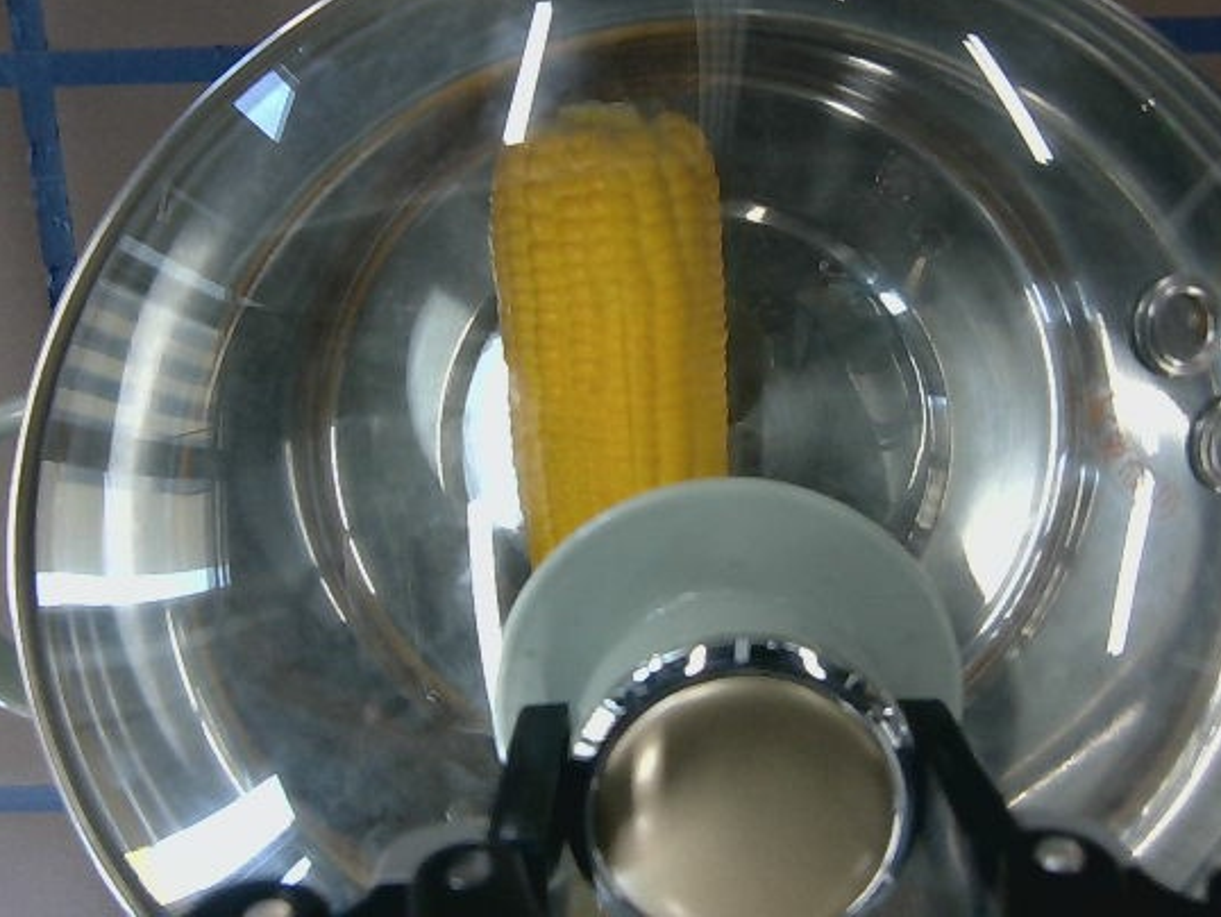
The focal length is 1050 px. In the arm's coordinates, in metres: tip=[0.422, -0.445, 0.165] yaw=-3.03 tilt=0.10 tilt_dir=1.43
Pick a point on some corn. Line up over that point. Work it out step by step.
Corn: at (604, 203)
Where the gripper would land: (731, 759)
Offset right in the picture ≈ -0.022 m
Offset up in the picture ≈ 0.082 m
Picture right, in the arm's axes = (cos(yaw), sin(yaw)) = (cos(-3.03), sin(-3.03)) = (-0.994, -0.111)
Picture up, in the arm's axes = (-sin(yaw), cos(yaw)) = (0.111, -0.994)
Move = offset right × picture right + offset up × picture up = -0.022 × (-0.994, -0.111) + 0.082 × (0.111, -0.994) = (0.031, -0.079) m
Target = tip + move = (0.422, -0.445) + (0.031, -0.079) = (0.453, -0.524) m
Length of the move = √(0.031² + (-0.079)²) = 0.085 m
Lined up to begin with (within 0.02 m)? 0.085 ≥ 0.02, so no
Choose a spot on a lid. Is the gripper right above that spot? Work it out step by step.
Lid: at (1047, 327)
Where the gripper would land: (731, 759)
Offset right in the picture ≈ 0.080 m
Offset up in the picture ≈ 0.050 m
Picture right, in the arm's axes = (cos(yaw), sin(yaw)) = (cos(-3.03), sin(-3.03)) = (-0.994, -0.111)
Picture up, in the arm's axes = (-sin(yaw), cos(yaw)) = (0.111, -0.994)
Move = offset right × picture right + offset up × picture up = 0.080 × (-0.994, -0.111) + 0.050 × (0.111, -0.994) = (-0.074, -0.059) m
Target = tip + move = (0.422, -0.445) + (-0.074, -0.059) = (0.348, -0.504) m
Length of the move = √((-0.074)² + (-0.059)²) = 0.095 m
Lined up (within 0.02 m)? 0.095 ≥ 0.02, so no
